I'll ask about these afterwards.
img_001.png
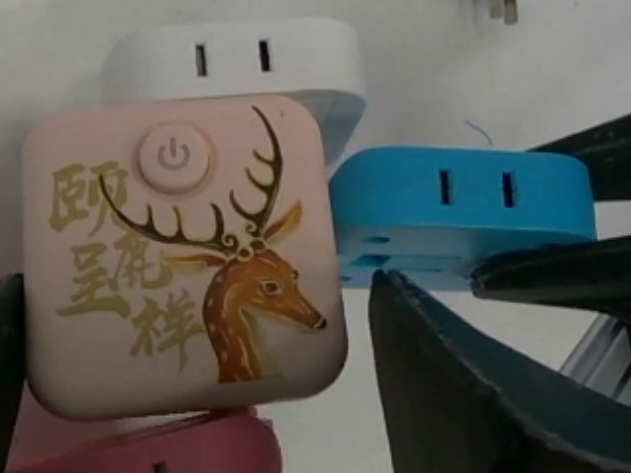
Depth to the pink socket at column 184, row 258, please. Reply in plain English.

13.3 centimeters or so.

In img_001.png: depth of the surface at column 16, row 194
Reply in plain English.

Depth: 17.7 centimeters.

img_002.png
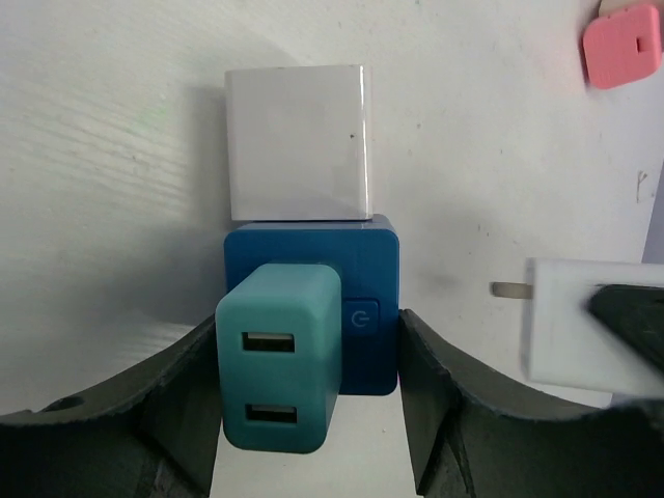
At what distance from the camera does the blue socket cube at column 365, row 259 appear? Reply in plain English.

13.4 centimeters or so.

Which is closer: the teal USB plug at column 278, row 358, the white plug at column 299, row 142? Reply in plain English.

The teal USB plug is closer.

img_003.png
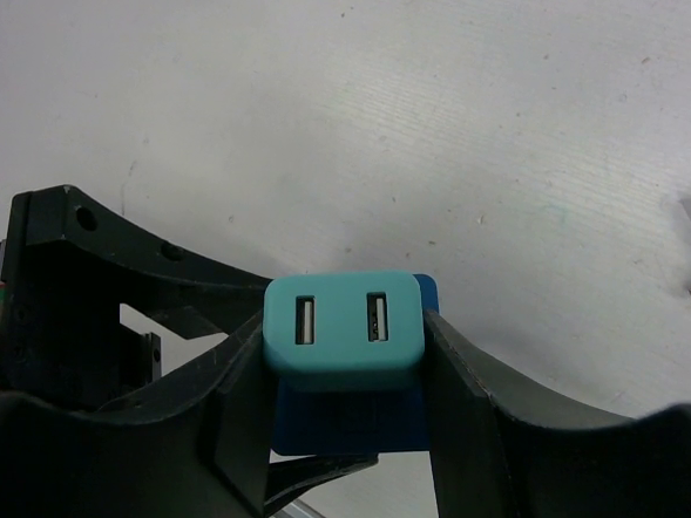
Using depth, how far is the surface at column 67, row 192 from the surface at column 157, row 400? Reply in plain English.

About 9.1 centimeters, straight-line.

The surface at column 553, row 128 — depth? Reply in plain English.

23.1 centimeters or so.

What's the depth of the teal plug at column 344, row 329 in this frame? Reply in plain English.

Around 11.3 centimeters.

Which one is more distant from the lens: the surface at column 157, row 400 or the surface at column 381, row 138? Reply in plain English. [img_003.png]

It's the surface at column 381, row 138.

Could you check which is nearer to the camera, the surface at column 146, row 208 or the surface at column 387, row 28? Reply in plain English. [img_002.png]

The surface at column 146, row 208, I think.

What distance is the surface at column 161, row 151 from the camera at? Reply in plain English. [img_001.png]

Roughly 13.4 centimeters from the viewpoint.

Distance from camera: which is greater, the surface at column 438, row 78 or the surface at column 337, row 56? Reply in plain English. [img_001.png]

I think the surface at column 438, row 78.

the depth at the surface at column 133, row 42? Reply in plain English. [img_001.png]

I'd say 14.7 centimeters.

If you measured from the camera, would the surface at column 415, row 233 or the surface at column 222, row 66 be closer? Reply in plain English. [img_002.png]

The surface at column 222, row 66, by the look of it.

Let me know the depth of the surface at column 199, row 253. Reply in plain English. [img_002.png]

The camera is 17.1 centimeters from the surface at column 199, row 253.

